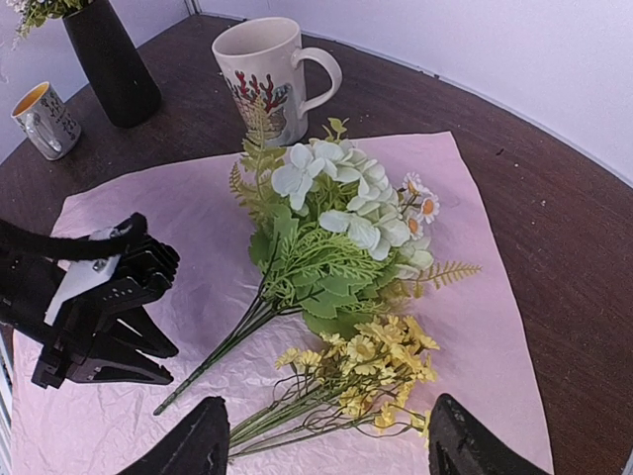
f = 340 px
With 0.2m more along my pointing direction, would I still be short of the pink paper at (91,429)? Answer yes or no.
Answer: No.
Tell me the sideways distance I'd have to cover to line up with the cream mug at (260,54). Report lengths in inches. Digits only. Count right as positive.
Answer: -2.3
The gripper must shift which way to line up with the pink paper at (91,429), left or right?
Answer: left
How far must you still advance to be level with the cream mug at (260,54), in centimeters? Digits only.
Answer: 25.9
